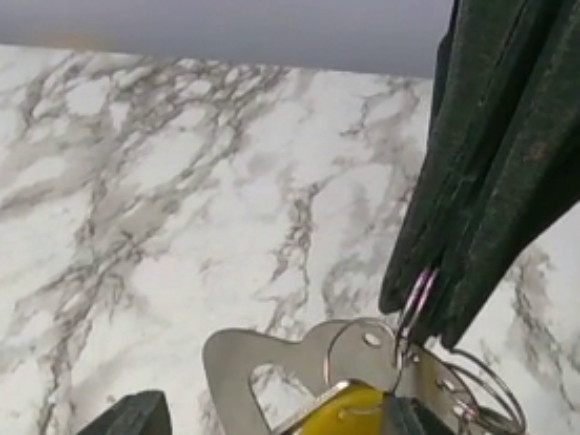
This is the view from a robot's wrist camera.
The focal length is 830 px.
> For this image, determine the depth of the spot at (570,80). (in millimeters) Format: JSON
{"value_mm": 139}
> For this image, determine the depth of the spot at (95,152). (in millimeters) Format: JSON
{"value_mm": 671}
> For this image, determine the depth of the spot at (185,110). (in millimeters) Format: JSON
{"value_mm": 704}
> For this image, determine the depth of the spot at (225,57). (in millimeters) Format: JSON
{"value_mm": 797}
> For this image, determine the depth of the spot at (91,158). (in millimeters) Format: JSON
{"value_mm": 665}
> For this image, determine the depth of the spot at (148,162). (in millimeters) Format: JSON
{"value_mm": 655}
